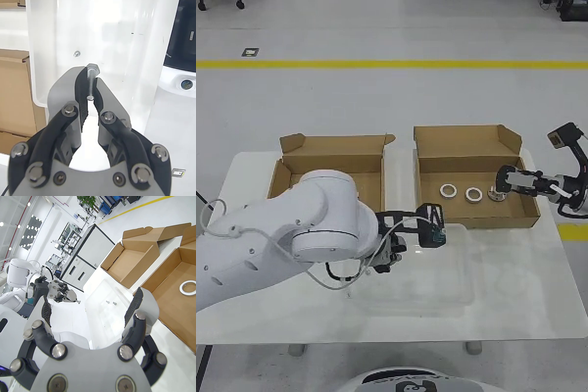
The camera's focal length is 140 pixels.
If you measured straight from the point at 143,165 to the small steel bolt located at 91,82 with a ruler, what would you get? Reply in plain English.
About 0.08 m apart.
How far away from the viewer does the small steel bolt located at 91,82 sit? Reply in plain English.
Around 0.13 m.
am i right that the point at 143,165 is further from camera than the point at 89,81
no
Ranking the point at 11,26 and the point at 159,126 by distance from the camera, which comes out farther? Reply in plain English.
The more distant is the point at 159,126.
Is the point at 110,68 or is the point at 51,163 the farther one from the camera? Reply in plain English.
The point at 110,68 is the farther one.
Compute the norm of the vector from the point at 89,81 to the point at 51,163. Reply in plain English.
Approximately 0.08 m.
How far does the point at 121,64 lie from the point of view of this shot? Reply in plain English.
It's 0.32 m away.
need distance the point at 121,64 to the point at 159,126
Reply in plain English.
0.95 m
